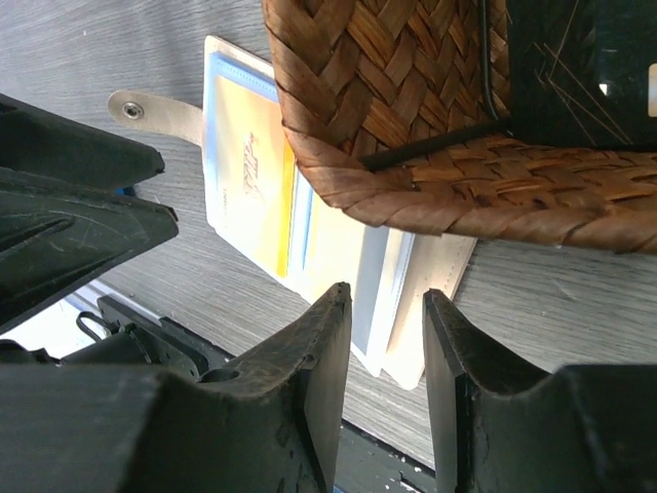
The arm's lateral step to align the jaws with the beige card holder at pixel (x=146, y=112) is 13 centimeters to the left.
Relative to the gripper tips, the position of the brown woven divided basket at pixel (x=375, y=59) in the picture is higher.
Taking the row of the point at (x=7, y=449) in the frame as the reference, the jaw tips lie above it.
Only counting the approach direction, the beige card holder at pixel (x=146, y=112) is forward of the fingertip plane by 13 centimeters.
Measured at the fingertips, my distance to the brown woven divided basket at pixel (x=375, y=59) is 8 centimeters.
